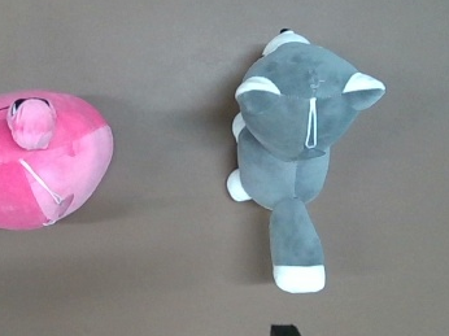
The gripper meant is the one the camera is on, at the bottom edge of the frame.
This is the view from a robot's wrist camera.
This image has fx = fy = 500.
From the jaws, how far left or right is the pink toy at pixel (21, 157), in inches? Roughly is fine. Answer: 4 inches left
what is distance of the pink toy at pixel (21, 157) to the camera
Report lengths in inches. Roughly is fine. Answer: ~18 inches
